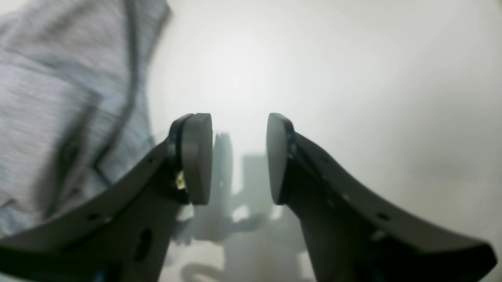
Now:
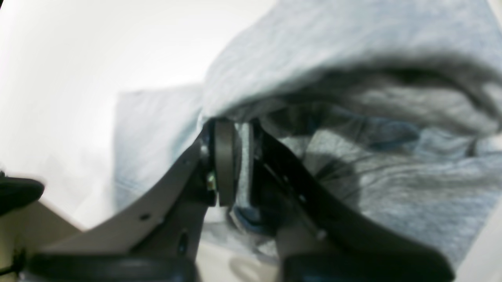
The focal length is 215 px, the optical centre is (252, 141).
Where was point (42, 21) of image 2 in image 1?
out of view
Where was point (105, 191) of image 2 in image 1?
out of view
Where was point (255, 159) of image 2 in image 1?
on the gripper
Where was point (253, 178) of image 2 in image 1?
on the gripper
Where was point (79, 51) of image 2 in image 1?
out of view
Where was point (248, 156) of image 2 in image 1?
moved
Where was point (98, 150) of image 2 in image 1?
out of view
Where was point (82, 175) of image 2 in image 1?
out of view
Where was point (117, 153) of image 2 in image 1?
out of view
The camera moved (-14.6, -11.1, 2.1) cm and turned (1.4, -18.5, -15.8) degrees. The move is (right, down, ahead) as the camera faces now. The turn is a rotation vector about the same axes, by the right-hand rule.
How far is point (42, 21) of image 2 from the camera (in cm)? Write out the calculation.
Match in image 1: out of view, so can't triangulate
Depth by eye ~ 32.9 cm
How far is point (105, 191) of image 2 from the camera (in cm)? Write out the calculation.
Match in image 1: out of view, so can't triangulate
Depth by eye ~ 29.7 cm
